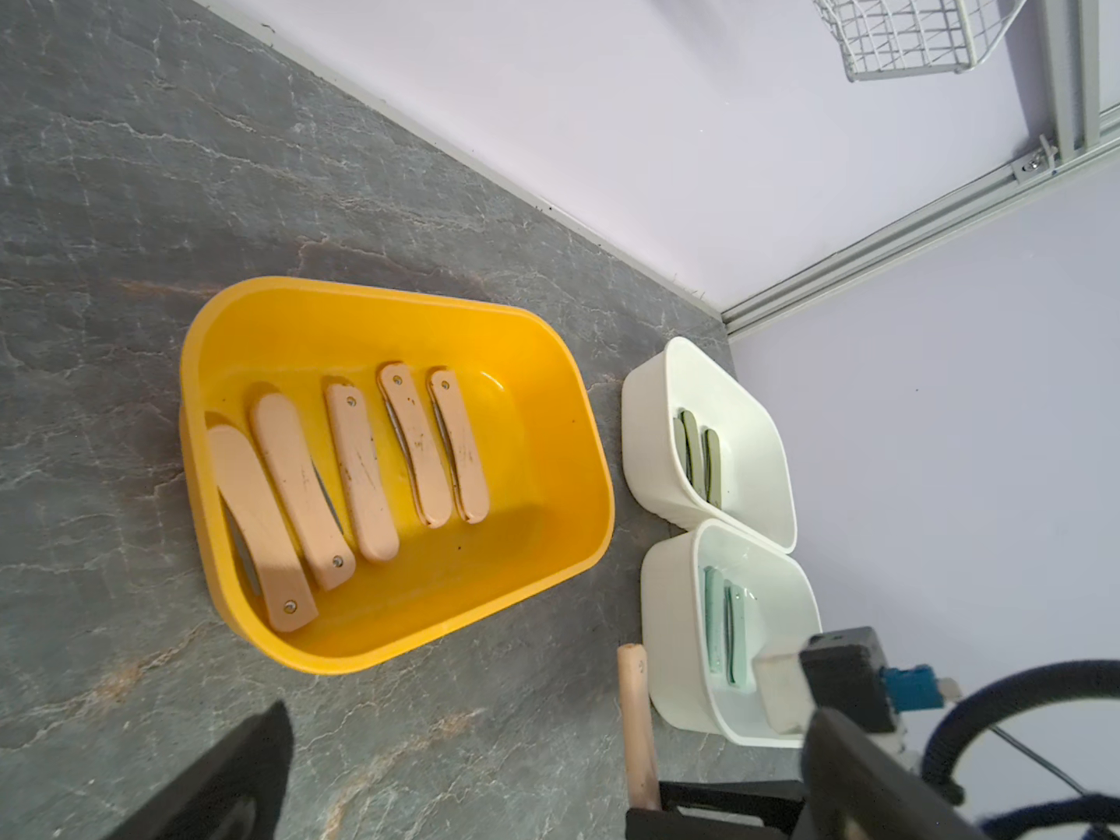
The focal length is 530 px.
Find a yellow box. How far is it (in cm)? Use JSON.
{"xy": [408, 318], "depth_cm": 30.3}
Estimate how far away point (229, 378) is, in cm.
26.9
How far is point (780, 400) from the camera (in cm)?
78.1
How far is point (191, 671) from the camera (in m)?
0.23
